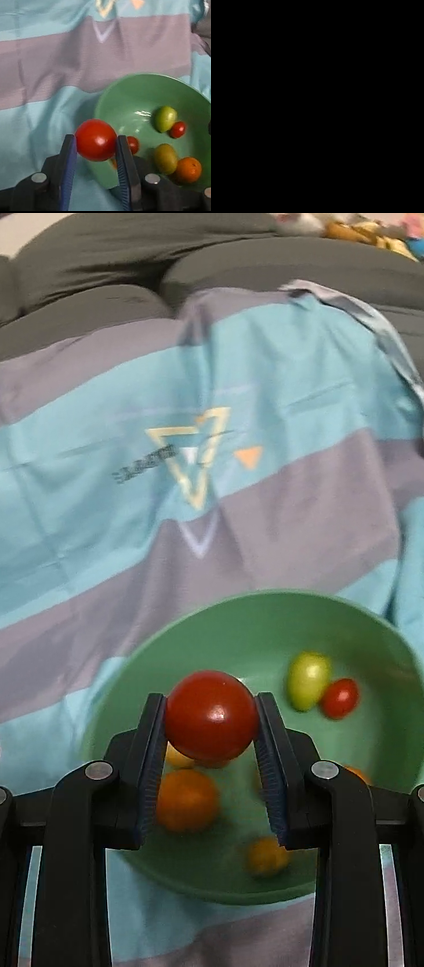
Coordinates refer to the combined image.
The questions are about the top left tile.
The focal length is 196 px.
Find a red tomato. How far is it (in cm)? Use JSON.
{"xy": [96, 139], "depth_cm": 11.8}
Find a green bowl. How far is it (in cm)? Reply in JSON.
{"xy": [123, 94], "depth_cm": 28.7}
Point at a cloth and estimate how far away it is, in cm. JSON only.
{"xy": [1, 11], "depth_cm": 32.2}
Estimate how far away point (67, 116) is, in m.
0.269
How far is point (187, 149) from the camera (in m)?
0.300
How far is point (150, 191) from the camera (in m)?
0.074
